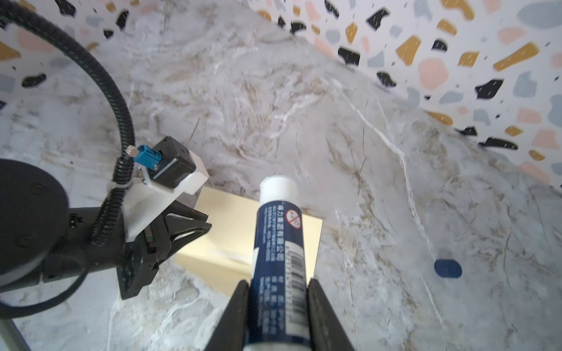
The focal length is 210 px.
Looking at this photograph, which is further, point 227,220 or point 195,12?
point 195,12

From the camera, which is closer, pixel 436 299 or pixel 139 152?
pixel 139 152

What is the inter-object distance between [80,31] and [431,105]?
0.841 metres

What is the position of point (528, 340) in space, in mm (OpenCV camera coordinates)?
(357, 221, 320)

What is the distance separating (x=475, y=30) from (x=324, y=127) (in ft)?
0.885

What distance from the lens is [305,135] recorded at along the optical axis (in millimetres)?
427

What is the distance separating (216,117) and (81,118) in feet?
0.902

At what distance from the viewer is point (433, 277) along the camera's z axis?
345 millimetres

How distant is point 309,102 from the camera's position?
456 mm

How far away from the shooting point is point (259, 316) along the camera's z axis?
2.92 inches

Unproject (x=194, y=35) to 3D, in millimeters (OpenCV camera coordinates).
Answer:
(-214, -325, 517)

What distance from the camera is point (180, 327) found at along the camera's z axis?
0.312 m

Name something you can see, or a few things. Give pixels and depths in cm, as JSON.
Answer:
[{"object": "dark blue glue stick", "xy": [277, 243], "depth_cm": 9.5}, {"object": "blue cap", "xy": [448, 268], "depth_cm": 33.1}]

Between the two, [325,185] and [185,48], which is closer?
[325,185]

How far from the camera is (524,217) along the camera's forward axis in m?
0.383

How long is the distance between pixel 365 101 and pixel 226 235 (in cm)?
38.0

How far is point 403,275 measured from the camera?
34.4 centimetres

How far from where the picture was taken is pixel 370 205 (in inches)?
15.01
